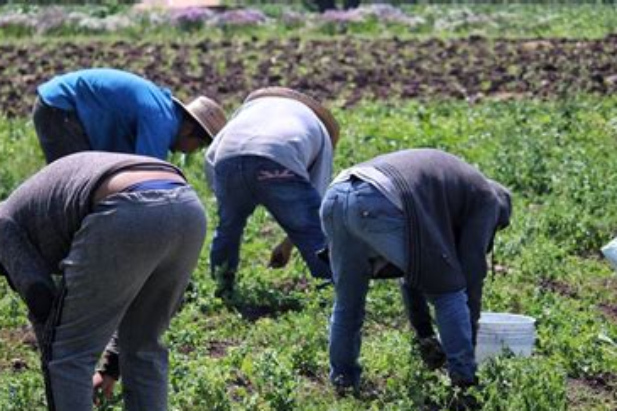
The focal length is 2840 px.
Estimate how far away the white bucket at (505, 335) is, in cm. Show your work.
Opposite edges: (476, 338), (536, 338)
True size ≈ 30.8 cm
Size in pixels = 536 - 476 = 60 px
Distance from the camera = focal length × true size / size in pixels = 2840 × 30.8 / 60 = 1457.9 cm
